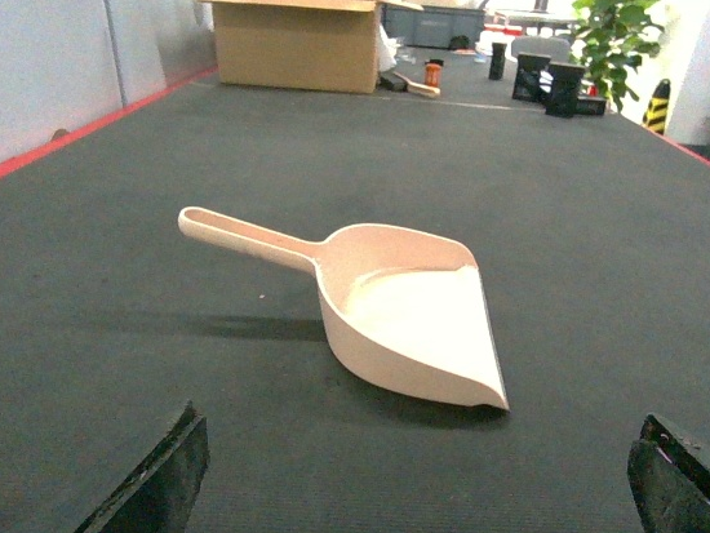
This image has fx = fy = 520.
**Question:** Checking: how far is point (202, 223) from my camera right now? Tell me briefly.
**Answer:** It's 17.6 inches away.

**Question:** camera to point (293, 212) distance pls
Tell me briefly.
**Answer:** It's about 30.5 inches away.

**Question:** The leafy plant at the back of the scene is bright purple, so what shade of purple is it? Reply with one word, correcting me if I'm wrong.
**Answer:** Green

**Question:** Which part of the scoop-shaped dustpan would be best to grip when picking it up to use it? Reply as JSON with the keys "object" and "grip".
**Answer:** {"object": "dustpan", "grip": "handle"}

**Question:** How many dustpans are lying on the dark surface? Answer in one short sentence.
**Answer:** There is one dustpan on the dark surface.

**Question:** Point (38, 402) or point (603, 350), which one's closer? Tell me briefly.
**Answer:** Should be point (38, 402).

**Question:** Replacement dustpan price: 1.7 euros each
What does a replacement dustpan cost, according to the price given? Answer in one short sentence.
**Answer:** A replacement dustpan costs 1.7 euros.

**Question:** how far away is the tray seen at (403, 310) from the camera in this shot
Tell me briefly.
**Answer:** That's 20.1 inches.

